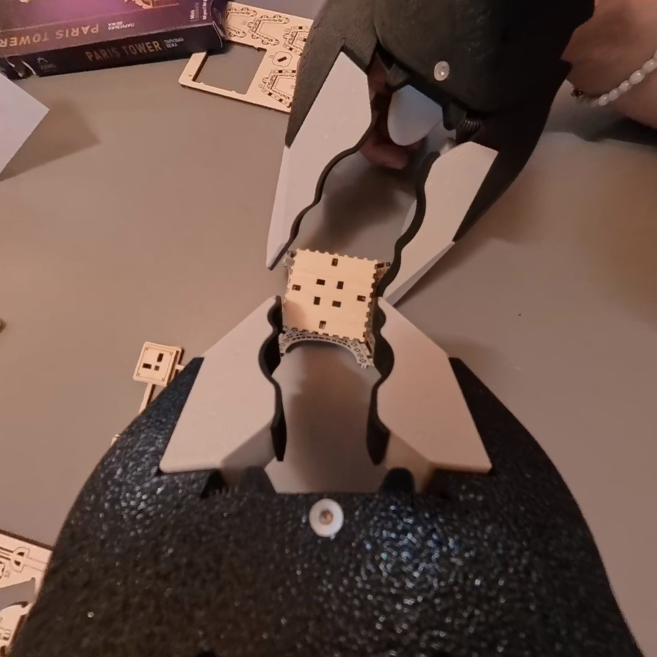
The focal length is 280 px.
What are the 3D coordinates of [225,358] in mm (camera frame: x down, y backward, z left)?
(10, -93, 35)

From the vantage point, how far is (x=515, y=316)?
7.00 inches

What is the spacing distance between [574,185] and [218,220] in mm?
253

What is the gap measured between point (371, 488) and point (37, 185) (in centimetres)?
32.1

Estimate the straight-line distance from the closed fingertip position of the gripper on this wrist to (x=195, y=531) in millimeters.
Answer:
118

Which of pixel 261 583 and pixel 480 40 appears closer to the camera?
pixel 261 583

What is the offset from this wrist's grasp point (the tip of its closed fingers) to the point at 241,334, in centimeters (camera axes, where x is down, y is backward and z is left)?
(1.7, 4.8, 3.3)

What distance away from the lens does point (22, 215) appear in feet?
0.670

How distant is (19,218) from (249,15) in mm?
244

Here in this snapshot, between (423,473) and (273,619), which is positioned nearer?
(273,619)

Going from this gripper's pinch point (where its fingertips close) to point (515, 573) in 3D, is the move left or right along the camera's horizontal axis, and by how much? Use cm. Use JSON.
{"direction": "right", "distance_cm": 3.0}

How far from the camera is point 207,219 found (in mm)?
199

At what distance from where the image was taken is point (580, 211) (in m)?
0.190

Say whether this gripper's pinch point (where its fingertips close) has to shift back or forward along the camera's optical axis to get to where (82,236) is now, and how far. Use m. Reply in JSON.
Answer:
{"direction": "forward", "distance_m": 0.047}

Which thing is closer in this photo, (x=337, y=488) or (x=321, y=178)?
(x=321, y=178)

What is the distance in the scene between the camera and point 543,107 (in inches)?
4.46

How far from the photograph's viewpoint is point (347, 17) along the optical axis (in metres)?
0.105

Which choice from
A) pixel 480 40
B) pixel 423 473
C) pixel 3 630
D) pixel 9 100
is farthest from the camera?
pixel 9 100

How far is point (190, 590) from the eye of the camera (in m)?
0.042

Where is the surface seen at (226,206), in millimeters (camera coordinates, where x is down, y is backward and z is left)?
(-88, -200, 74)

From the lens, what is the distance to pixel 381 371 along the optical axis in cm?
10.8

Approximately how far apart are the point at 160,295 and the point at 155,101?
0.164 metres

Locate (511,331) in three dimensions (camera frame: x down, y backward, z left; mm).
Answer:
(2, -176, -117)

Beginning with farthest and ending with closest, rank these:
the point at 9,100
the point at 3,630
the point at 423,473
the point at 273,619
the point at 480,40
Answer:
the point at 9,100, the point at 3,630, the point at 480,40, the point at 423,473, the point at 273,619

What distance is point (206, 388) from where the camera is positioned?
81 millimetres

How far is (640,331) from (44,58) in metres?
0.473

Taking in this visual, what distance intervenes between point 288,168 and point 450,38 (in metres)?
0.078
